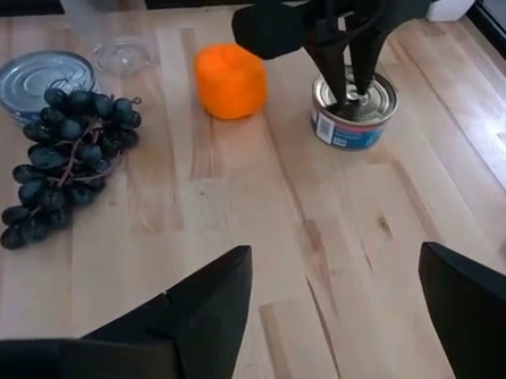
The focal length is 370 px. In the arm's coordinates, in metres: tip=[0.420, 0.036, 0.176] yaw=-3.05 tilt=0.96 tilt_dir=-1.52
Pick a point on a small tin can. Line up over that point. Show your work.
Small tin can: at (347, 126)
Spot straight below the gripper: (307, 374)
Gap right in the picture ≈ 0.035 m
Gap up in the picture ≈ 0.212 m
Picture right, in the arm's axes = (cos(yaw), sin(yaw)) = (cos(-3.05), sin(-3.05)) = (-0.996, -0.091)
Picture up, in the arm's axes = (-sin(yaw), cos(yaw)) = (0.091, -0.996)
Move = gap right × picture right + gap up × picture up = 0.035 × (-0.996, -0.091) + 0.212 × (0.091, -0.996) = (-0.016, -0.214) m
Goal = tip + move = (0.420, 0.036) + (-0.016, -0.214) = (0.404, -0.178) m
Length of the move = √((-0.016)² + (-0.214)²) = 0.215 m
Already lined up (within 0.02 m)? 0.215 ≥ 0.02, so no
